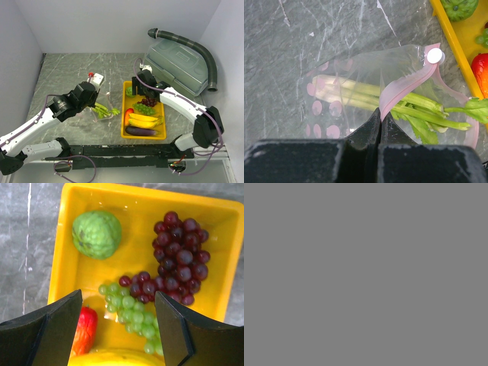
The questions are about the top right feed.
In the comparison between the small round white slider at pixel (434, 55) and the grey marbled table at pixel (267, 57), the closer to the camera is the small round white slider.
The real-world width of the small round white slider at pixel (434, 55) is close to 1.8 cm.
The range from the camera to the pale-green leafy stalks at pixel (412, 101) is 23.4 cm.
